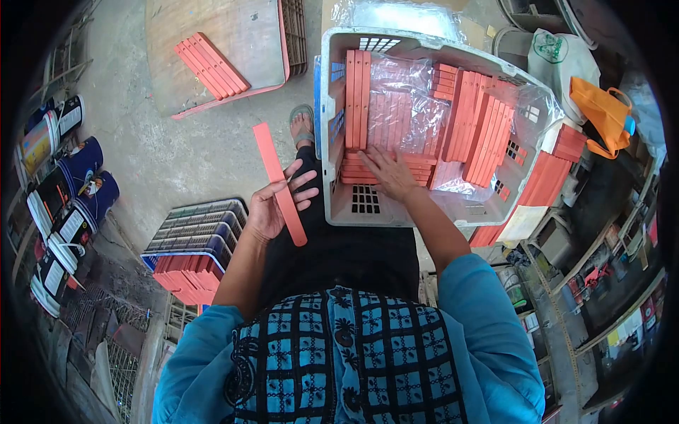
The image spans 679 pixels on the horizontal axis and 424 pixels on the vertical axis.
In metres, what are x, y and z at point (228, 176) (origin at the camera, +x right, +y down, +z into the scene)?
(-0.561, -0.200, 0.952)

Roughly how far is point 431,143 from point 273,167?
38.3cm

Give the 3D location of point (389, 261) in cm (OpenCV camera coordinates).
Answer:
(10.4, 9.7, 46.3)

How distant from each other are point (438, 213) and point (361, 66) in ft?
1.07

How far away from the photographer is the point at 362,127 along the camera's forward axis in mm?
445

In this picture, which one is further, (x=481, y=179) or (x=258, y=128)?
(x=481, y=179)

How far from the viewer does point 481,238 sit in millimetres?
707

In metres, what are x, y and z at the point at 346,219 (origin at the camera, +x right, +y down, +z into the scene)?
(0.010, 0.005, 0.484)

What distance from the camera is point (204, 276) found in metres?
0.73

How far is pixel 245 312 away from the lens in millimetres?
304

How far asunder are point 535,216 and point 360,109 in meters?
0.88

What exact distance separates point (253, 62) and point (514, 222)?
102.5cm

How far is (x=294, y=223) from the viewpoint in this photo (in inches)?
14.83

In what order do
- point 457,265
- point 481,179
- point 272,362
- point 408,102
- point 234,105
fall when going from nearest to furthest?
point 272,362
point 457,265
point 408,102
point 481,179
point 234,105

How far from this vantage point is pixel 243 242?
32.6 centimetres

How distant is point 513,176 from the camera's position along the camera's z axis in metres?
0.43

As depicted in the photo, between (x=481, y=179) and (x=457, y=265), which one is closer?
(x=457, y=265)

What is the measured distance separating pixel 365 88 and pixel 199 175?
0.94 metres

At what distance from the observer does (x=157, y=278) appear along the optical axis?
76.1 cm

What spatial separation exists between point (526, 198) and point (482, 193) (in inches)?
10.49

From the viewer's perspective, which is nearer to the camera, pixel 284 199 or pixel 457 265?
pixel 457 265

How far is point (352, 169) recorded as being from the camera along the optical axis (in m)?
0.52

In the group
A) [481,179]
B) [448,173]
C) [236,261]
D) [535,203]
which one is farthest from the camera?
[535,203]
